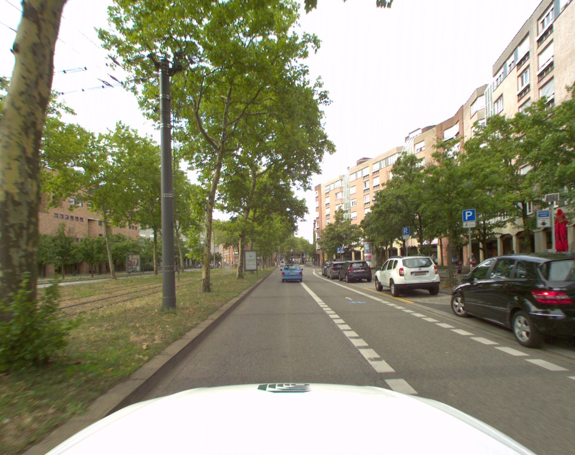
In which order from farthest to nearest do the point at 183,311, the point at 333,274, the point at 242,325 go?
the point at 333,274 > the point at 183,311 > the point at 242,325

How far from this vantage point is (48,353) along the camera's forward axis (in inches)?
158

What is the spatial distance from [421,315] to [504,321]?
8.07 ft

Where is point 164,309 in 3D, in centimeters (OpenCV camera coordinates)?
(-339, 221, 841)

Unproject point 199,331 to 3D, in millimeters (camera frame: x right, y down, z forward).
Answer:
(-1804, 2084, 6182)

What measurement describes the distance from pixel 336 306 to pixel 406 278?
362 cm

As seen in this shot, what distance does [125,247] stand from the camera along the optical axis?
49976mm

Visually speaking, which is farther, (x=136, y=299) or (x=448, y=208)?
(x=448, y=208)

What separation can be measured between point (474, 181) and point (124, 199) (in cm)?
2881

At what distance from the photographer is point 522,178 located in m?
20.6

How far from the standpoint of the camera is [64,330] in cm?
363

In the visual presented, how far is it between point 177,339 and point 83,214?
75.8 metres

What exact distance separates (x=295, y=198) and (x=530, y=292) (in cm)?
2975

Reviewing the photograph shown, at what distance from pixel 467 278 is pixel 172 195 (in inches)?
320

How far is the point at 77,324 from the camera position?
155 inches

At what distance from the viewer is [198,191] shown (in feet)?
45.6

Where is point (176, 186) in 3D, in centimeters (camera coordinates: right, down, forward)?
(-331, -117, 949)

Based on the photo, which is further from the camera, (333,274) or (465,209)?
(333,274)

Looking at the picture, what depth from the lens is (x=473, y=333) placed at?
6.41 meters

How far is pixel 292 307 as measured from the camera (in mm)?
10362

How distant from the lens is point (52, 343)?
3.66 m

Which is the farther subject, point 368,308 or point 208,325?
point 368,308

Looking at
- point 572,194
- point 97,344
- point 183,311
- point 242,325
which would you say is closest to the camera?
point 97,344
